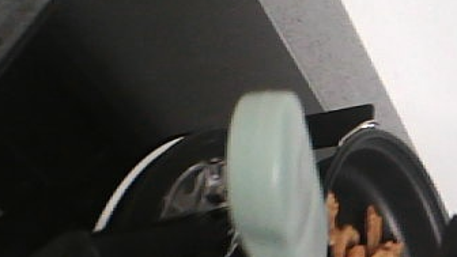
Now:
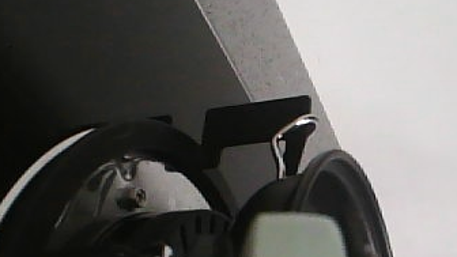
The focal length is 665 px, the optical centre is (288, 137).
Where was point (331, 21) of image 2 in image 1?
[404, 39]
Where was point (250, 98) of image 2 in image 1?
[325, 109]
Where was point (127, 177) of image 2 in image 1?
[214, 177]
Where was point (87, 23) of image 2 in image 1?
[182, 48]
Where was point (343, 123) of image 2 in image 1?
[421, 135]
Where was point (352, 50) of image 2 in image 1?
[426, 66]
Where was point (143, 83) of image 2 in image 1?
[229, 98]
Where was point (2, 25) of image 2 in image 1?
[115, 51]
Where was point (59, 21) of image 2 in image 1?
[159, 47]
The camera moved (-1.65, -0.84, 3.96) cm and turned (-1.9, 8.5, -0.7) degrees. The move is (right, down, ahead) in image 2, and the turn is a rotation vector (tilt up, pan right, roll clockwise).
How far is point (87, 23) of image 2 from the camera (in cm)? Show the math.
In image 1: (182, 48)
Lens distortion: small
With the camera's turn undone = (182, 48) rotated by (1.9, -8.5, 0.7) degrees = (78, 20)
Parallax in x = 78 − 87 = -9 px, too small to triangulate
Estimated depth ≈ 25.4 cm
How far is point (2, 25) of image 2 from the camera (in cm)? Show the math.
In image 1: (115, 51)
Lens distortion: small
With the camera's turn undone = (115, 51) rotated by (1.9, -8.5, 0.7) degrees = (5, 20)
Parallax in y = 20 − 25 = -5 px, too small to triangulate
Estimated depth ≈ 21.3 cm
